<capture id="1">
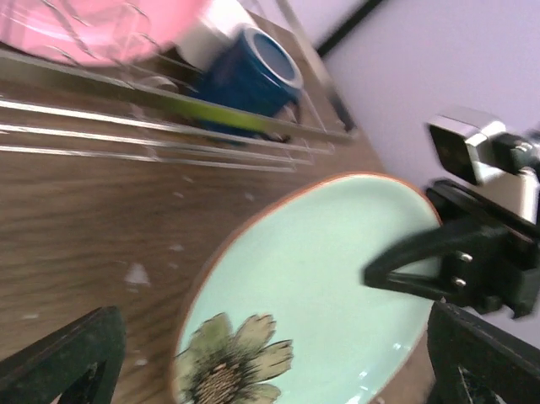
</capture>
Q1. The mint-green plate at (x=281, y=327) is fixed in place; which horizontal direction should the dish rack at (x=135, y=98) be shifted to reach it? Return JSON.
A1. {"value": "right"}

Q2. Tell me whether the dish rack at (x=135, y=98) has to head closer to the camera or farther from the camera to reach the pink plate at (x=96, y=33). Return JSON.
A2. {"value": "farther"}

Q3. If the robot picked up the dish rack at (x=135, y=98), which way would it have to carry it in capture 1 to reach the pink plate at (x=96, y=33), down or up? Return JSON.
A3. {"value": "up"}

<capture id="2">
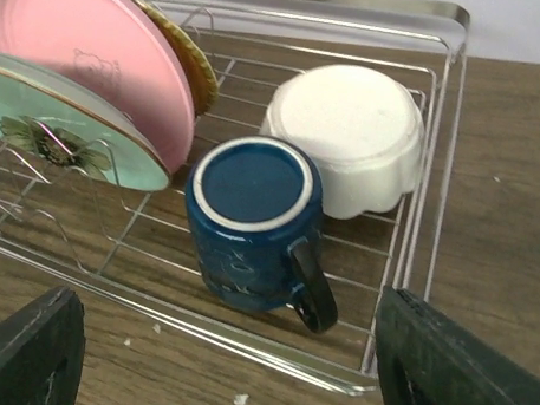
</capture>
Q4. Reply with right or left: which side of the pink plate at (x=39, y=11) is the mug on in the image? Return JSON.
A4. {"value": "right"}

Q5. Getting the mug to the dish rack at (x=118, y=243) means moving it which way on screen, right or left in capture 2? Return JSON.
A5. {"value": "left"}

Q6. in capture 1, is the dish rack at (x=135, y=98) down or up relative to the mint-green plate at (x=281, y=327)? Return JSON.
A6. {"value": "up"}

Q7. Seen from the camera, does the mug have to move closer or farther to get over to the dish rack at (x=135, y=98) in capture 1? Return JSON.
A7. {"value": "closer"}

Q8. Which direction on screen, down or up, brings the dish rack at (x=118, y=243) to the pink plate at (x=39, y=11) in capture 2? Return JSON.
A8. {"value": "up"}

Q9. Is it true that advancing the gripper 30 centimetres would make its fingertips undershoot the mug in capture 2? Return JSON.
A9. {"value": false}

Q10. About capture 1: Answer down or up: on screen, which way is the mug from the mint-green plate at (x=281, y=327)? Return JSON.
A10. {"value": "up"}

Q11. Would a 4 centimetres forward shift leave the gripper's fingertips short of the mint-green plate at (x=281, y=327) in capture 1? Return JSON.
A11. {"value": true}

